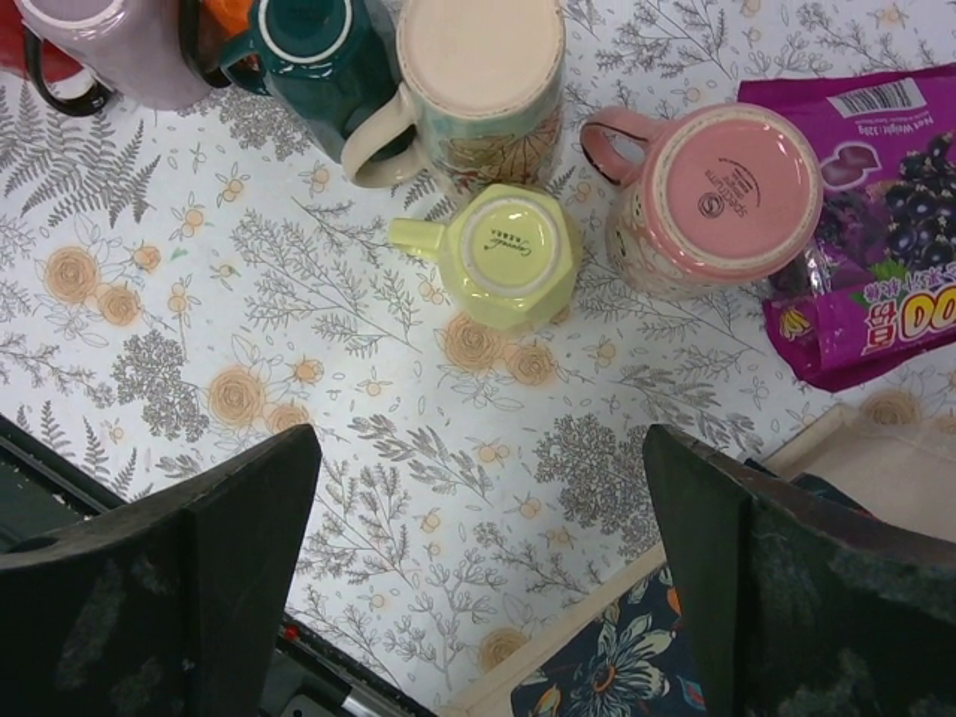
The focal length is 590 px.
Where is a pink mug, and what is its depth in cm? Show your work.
Location: (719, 208)
Opposite edges: (690, 114), (731, 284)
Span in pixels = √((731 − 690)² + (284 − 114)²) = 175 px
Physical span ≈ 8.2 cm
Distance = focal length × physical span / span in pixels = 590 × 8.2 / 175 = 27.6 cm
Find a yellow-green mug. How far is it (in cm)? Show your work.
Location: (505, 254)
Opposite edges: (451, 293), (546, 194)
Span in pixels = √((546 − 451)² + (293 − 194)²) = 137 px
Physical span ≈ 6.7 cm
Distance = focal length × physical span / span in pixels = 590 × 6.7 / 137 = 28.9 cm
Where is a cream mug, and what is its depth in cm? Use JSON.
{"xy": [480, 93], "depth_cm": 25.5}
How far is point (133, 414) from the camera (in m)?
0.41
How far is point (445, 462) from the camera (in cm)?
40.1
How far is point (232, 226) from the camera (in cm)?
40.3
